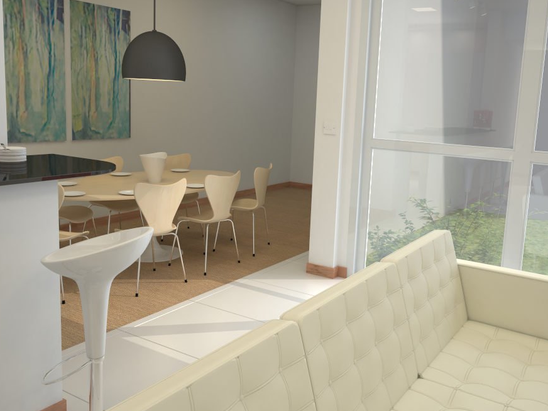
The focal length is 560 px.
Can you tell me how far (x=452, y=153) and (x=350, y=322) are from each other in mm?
2827

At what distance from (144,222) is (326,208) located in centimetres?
289

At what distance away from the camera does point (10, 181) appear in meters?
2.26

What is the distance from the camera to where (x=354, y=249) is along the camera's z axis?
16.3 ft

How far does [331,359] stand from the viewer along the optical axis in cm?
181

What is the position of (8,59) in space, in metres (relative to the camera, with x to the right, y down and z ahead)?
(-2.59, -1.43, 5.47)

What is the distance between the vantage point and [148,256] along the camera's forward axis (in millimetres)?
5486

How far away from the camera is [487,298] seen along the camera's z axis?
291 centimetres

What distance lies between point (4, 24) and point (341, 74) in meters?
3.30

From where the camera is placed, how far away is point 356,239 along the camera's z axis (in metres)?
4.96

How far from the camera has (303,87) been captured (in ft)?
31.9

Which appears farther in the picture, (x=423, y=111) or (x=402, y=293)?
(x=423, y=111)

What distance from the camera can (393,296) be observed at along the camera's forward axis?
2.27 meters

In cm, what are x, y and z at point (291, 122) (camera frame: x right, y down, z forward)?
(31, -148, 991)

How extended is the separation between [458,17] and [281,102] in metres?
5.48

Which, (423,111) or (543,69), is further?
(423,111)

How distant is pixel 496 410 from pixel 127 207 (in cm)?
430

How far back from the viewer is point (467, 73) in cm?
426

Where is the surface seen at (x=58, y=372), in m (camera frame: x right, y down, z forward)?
(-1.02, 0.79, 2.72)

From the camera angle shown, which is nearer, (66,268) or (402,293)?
(66,268)

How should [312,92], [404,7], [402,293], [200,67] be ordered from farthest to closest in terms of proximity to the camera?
[312,92], [200,67], [404,7], [402,293]

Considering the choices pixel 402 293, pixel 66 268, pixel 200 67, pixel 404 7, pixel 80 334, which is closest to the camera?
pixel 66 268

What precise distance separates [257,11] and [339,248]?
16.5ft
